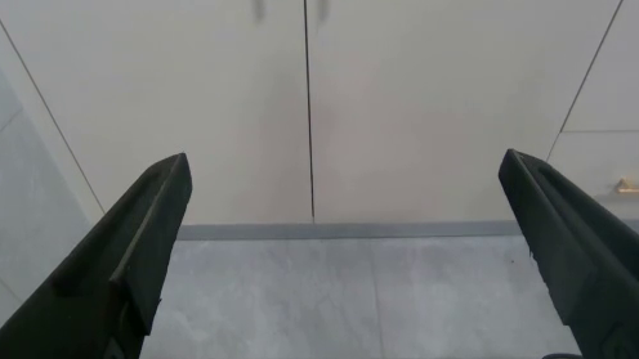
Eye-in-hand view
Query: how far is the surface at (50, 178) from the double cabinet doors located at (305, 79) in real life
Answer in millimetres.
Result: A string stretched from the double cabinet doors located at (305, 79) to the surface at (50, 178) would measure 471 millimetres.
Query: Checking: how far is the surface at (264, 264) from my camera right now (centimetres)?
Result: The distance between the lens and the surface at (264, 264) is 93.4 centimetres.
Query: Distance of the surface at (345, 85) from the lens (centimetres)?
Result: Relative to the camera, the surface at (345, 85) sits at a depth of 64.3 centimetres.
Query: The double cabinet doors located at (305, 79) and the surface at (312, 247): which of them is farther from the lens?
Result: Of the double cabinet doors located at (305, 79) and the surface at (312, 247), the more distant from the viewpoint is the surface at (312, 247).
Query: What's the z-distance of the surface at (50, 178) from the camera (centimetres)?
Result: The distance from the camera to the surface at (50, 178) is 70.8 centimetres.
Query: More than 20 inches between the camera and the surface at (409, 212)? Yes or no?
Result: yes
